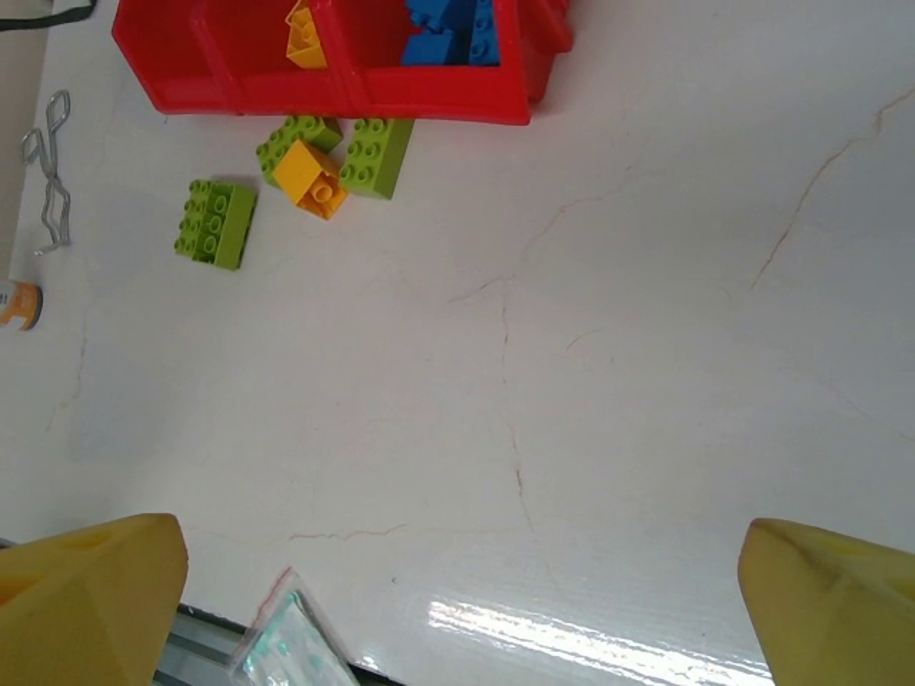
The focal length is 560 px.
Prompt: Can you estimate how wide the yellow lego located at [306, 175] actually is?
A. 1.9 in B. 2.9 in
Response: A

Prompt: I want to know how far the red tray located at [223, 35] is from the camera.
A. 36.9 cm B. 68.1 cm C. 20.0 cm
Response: A

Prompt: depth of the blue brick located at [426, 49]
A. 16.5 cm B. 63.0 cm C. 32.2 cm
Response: C

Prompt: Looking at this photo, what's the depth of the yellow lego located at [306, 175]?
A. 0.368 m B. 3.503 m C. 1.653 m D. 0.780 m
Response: A

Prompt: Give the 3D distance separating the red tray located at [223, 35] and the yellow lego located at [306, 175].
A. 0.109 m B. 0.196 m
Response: A

